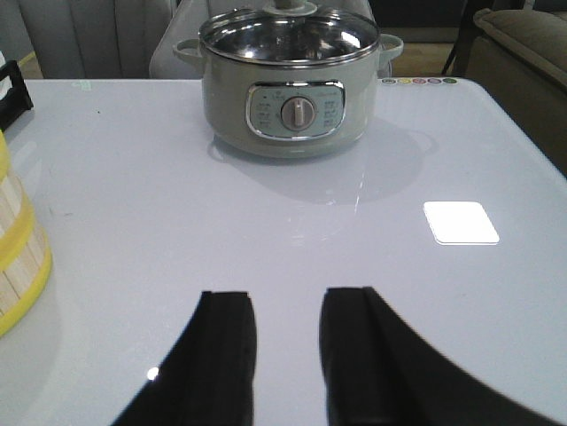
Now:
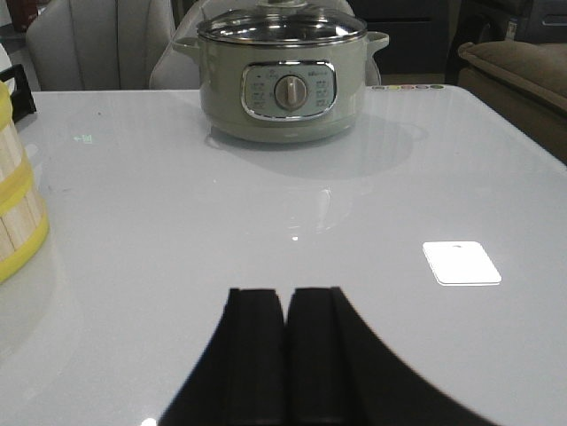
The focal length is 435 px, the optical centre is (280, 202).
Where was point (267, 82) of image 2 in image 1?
[273, 103]
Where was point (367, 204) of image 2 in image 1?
[373, 240]
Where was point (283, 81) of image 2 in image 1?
[290, 102]
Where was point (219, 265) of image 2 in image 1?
hidden
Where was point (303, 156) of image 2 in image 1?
[309, 174]
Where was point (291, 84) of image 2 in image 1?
[298, 106]
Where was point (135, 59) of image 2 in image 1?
[133, 24]
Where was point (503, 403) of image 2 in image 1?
out of view
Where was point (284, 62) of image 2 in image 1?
[292, 83]
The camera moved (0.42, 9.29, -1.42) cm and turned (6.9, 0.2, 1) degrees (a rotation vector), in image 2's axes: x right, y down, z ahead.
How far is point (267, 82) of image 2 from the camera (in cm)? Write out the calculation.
Same point in image 1: (273, 103)
Lens distortion: small
Without the rotation = (273, 103) rotated by (-6.9, -0.2, -1) degrees = (270, 157)
Parallax in y = 157 - 82 = 75 px
Pixels from centre = 157 - 202 = -45 px
Depth = (focal length * move down - pixels from centre * move ahead) / parallax = (435 * 9.29 - (-45) * (-1.42)) / 75 = (4041.15 - 63.9) / 75 = 3977.25 / 75 = 53.0 cm
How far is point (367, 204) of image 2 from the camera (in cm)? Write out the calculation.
Same point in image 1: (373, 240)
Lens distortion: small
Without the rotation = (373, 240) rotated by (-6.9, -0.2, -1) degrees = (374, 292)
Parallax in y = 292 - 204 = 88 px
Pixels from centre = 292 - 202 = 90 px
Depth = (focal length * move down - pixels from centre * move ahead) / parallax = (435 * 9.29 - 90 * (-1.42)) / 88 = (4041.15 - (-127.8)) / 88 = 4168.95 / 88 = 47.4 cm
